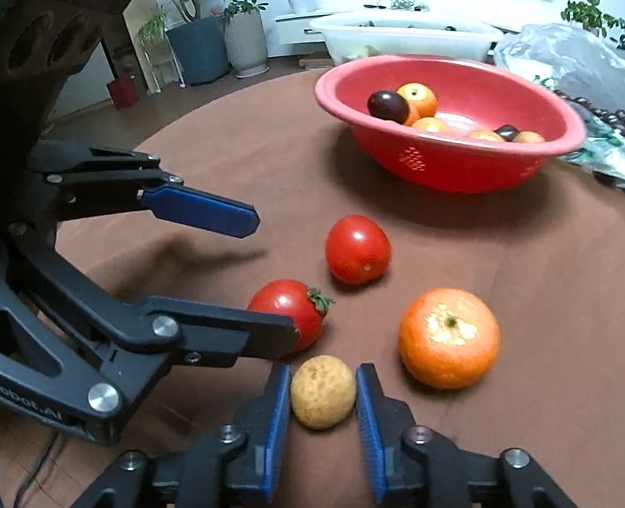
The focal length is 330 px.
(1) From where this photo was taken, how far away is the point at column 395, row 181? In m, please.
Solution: ~0.195 metres
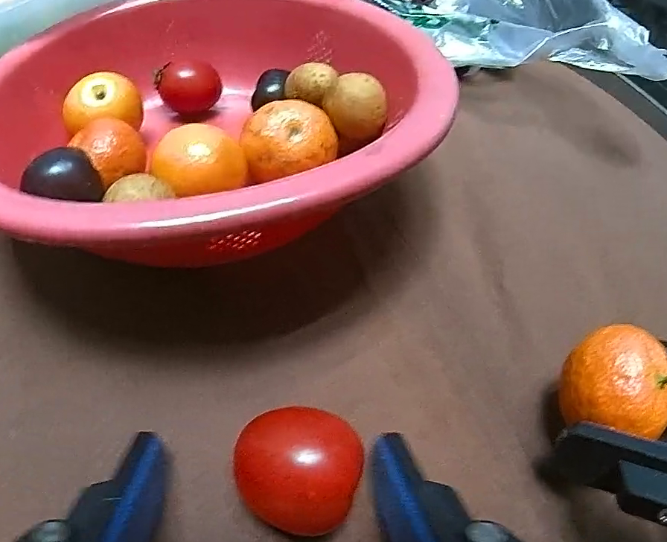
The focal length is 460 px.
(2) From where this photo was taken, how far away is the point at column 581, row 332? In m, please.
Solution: ~0.168 metres
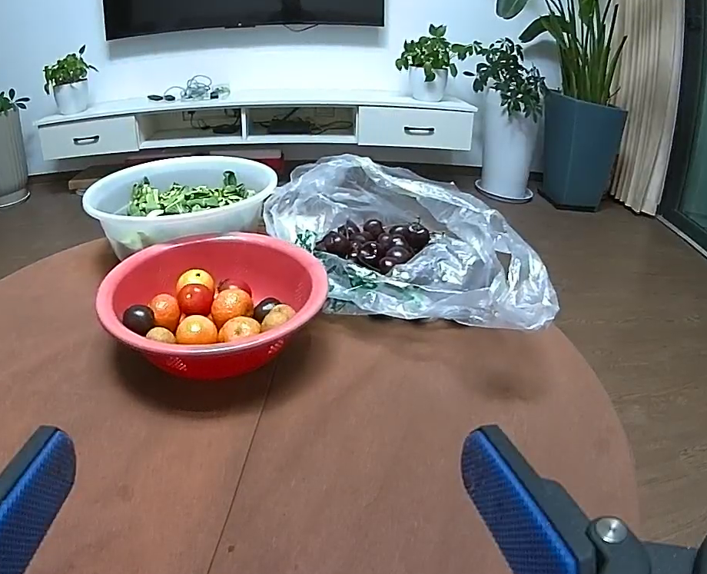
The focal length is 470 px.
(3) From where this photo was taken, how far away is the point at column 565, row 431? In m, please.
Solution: ~0.325 metres
